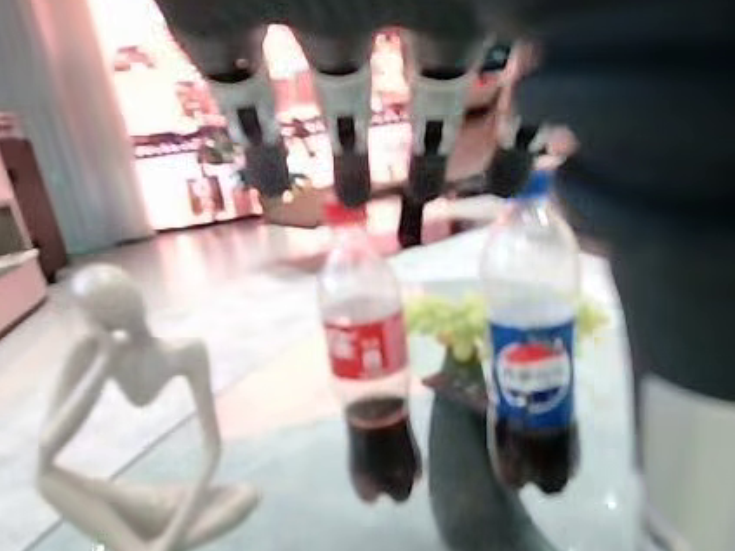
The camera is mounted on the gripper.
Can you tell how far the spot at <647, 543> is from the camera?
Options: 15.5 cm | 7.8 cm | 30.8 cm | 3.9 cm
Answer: 7.8 cm
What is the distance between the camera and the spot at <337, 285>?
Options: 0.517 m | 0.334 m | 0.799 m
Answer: 0.334 m
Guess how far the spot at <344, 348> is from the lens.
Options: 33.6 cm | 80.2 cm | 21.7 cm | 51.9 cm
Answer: 33.6 cm
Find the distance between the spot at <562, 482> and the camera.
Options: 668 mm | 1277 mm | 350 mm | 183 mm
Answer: 350 mm
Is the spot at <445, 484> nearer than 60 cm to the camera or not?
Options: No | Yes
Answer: Yes
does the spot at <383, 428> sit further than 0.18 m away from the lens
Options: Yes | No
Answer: Yes
